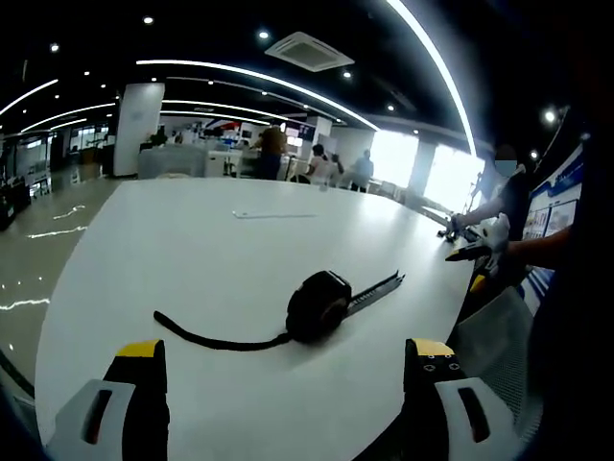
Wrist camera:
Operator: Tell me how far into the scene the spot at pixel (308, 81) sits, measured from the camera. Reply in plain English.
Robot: Close to 3.72 m.
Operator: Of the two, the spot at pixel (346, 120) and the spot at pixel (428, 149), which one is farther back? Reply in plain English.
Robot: The spot at pixel (346, 120) sits farther back.
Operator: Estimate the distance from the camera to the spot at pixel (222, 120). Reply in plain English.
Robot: Roughly 5.03 m.
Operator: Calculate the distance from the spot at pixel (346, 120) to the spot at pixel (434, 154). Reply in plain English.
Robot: Looks like 3.02 m.
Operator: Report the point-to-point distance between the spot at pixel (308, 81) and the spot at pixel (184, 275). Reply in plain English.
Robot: It's about 5.23 m.
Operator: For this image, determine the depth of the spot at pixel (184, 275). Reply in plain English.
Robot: The depth is 0.30 m.
